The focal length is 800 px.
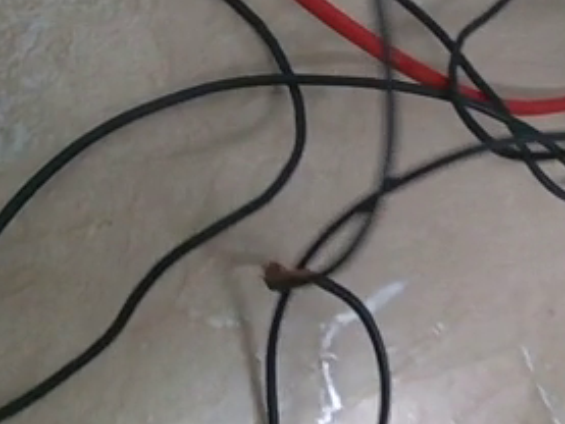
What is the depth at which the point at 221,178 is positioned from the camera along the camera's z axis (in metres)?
0.134

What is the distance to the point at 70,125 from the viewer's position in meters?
0.124

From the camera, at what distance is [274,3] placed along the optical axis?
136mm

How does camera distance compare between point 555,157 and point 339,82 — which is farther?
point 555,157

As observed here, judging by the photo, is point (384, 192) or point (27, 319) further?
point (384, 192)

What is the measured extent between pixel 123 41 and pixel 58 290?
0.128ft

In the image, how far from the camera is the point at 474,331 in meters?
0.157

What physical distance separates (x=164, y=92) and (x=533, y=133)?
0.078m

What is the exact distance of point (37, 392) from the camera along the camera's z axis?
4.88 inches

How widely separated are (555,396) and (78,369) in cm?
9.9

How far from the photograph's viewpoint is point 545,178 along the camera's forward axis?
0.535 ft

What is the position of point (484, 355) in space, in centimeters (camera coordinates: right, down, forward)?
(4.1, 2.9, 15.8)

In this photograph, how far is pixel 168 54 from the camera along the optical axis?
0.130m

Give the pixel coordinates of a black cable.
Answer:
[298,82]

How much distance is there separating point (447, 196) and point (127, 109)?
63 millimetres

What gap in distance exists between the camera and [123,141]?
0.128 meters

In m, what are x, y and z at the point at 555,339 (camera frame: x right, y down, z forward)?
(0.059, 0.027, 0.166)
